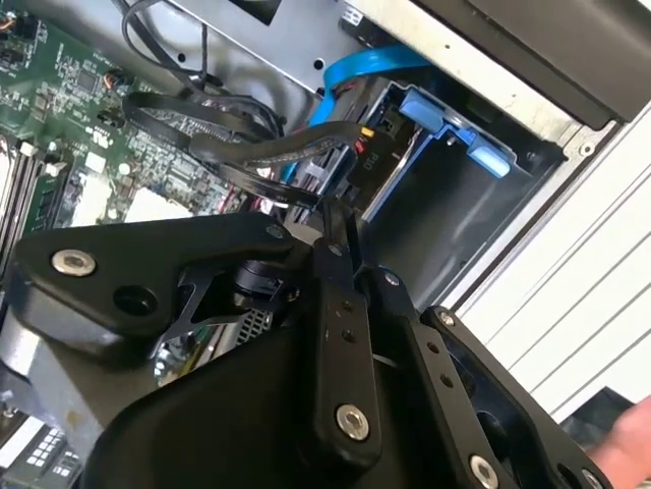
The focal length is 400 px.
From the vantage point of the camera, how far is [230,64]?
0.282 metres

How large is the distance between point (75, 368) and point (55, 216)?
0.318m

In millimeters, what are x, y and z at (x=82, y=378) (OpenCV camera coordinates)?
(-39, 22, 64)

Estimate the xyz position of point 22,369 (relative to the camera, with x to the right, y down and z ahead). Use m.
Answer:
(-0.052, 0.022, 0.068)

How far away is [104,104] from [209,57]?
84 mm

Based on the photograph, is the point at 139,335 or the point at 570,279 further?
the point at 570,279

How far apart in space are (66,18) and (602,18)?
0.317m

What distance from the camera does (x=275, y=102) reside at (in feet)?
0.947

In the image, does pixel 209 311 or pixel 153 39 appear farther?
pixel 153 39

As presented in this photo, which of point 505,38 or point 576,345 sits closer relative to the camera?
point 505,38

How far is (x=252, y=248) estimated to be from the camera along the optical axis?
0.335 ft

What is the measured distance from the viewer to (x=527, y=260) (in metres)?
0.343

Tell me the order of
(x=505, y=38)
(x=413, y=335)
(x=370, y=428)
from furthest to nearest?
(x=505, y=38) > (x=413, y=335) > (x=370, y=428)

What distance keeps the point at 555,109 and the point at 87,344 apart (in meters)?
0.149

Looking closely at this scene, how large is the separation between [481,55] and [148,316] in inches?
4.89

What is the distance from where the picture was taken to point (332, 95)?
0.190 metres

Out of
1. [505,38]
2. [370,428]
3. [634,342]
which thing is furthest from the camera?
[634,342]

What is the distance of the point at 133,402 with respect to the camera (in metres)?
0.062

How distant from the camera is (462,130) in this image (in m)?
0.162

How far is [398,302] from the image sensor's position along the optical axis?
0.115 m

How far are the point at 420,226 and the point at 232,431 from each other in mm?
193

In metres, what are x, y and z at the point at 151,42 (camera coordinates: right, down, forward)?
(-0.120, -0.139, 0.277)

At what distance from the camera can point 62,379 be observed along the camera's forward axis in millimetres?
64
